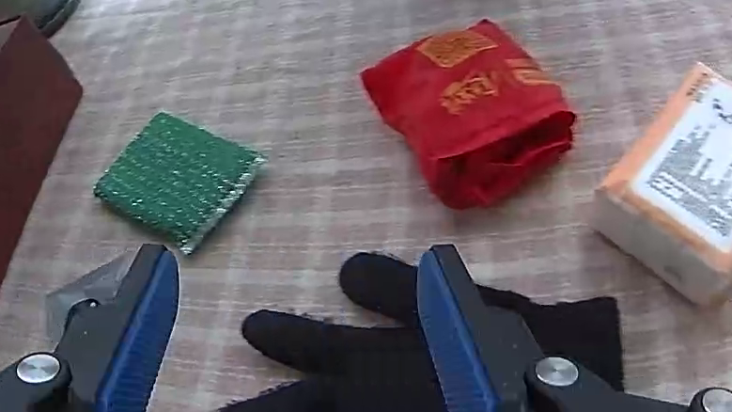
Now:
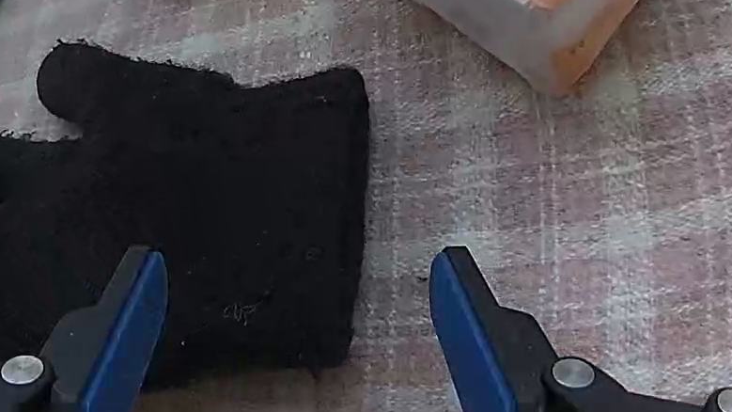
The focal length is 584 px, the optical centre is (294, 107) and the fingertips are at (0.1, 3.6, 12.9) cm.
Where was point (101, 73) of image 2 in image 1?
[413, 283]
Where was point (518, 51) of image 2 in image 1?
[697, 292]
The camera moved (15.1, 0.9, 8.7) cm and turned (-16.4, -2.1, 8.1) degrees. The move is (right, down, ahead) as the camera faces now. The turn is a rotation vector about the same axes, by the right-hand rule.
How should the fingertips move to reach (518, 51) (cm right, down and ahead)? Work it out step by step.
Match in image 1: (697, 292)
Lens distortion: too large to triangulate
Depth ~ 13.5 cm
Right of the camera ~ 5.5 cm
Down from the camera ~ -1.4 cm
Offset = (right, down, depth) - fingertips = (5.5, -1.4, 13.5) - (0.1, 3.6, 12.9) = (5.4, -5.0, 0.6) cm
Between the fingers? no
